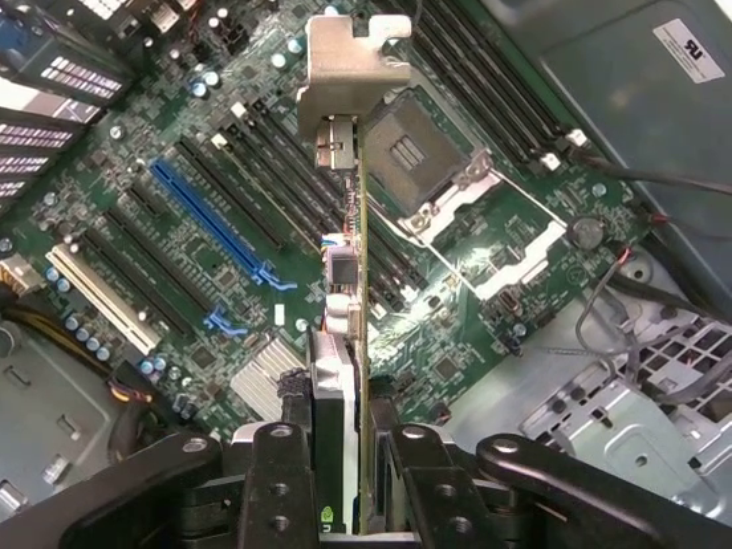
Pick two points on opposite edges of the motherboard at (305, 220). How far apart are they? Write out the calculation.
Real span ≈ 30.4 cm
Edges: (148, 376), (499, 30)
Apparent span = √((499 − 148)² + (376 − 30)²) = 493 px
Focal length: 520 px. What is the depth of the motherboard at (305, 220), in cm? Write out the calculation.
Distance = focal length × real span ÷ apparent span = 520 × 30.4 ÷ 493 = 32.1 cm
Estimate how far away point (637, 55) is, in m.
0.236
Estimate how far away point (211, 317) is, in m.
0.320
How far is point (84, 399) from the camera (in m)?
0.306
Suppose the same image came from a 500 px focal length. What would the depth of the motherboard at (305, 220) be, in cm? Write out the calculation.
Distance = focal length × real span ÷ apparent span = 500 × 30.4 ÷ 493 = 30.8 cm
